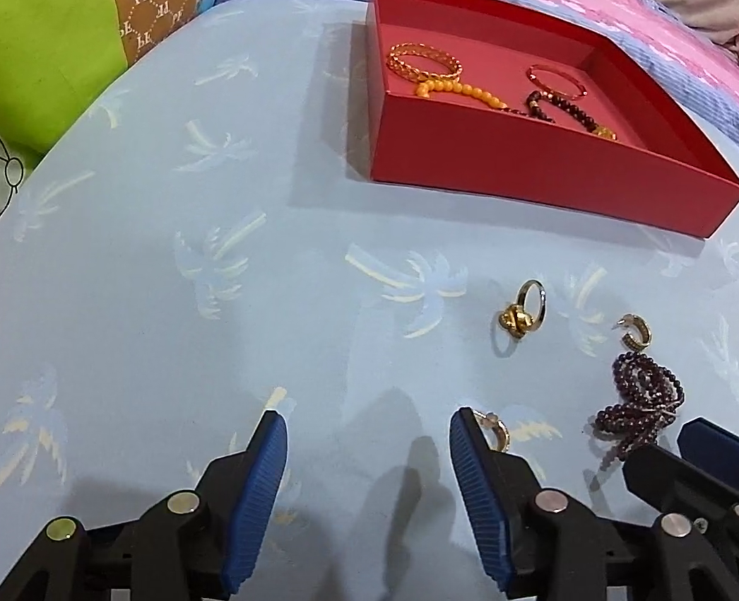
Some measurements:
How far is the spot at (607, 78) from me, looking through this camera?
33.6 cm
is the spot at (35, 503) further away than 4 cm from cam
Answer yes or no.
Yes
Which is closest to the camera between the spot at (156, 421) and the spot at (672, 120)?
The spot at (156, 421)
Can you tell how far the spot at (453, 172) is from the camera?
20.1 cm
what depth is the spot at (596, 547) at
6.1 cm
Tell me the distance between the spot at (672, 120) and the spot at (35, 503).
43.9 cm
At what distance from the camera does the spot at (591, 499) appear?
13.3 cm
